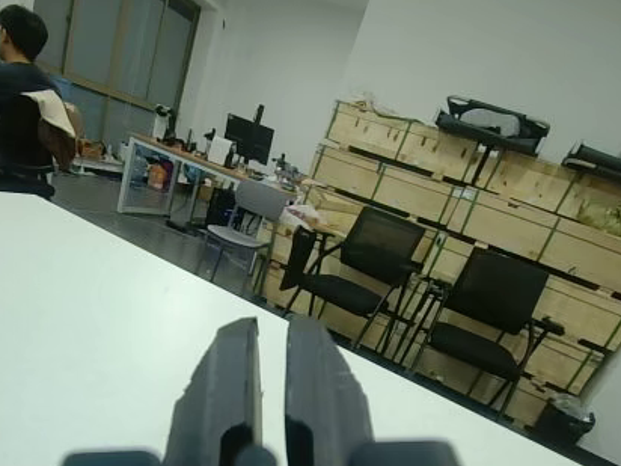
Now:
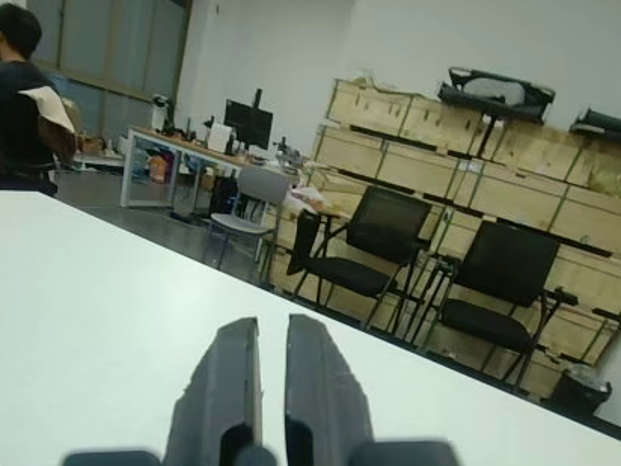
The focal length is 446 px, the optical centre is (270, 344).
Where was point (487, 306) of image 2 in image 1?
[476, 332]
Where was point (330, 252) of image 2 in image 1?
[324, 270]
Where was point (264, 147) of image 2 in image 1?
[263, 162]
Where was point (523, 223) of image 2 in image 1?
[514, 252]
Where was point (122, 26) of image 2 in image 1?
[129, 35]
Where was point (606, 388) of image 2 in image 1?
[590, 418]
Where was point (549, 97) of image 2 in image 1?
[544, 130]
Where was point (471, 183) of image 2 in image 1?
[464, 209]
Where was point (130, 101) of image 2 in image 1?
[132, 109]
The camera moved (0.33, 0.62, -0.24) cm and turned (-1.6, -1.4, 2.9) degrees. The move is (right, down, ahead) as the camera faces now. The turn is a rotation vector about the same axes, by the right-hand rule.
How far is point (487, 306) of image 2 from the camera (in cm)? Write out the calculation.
Same point in image 1: (476, 332)
Lens distortion: small
Without the rotation = (476, 332) rotated by (1.6, 1.4, -2.9) degrees = (488, 308)
Disparity in y = 308 - 306 = 2 px, too small to triangulate
Depth by eye ≈ 256.4 cm
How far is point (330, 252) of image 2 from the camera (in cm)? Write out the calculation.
Same point in image 1: (324, 270)
Lens distortion: small
Without the rotation = (324, 270) rotated by (1.6, 1.4, -2.9) degrees = (331, 254)
Disparity in y = 254 - 252 = 2 px, too small to triangulate
Depth by eye ≈ 282.0 cm
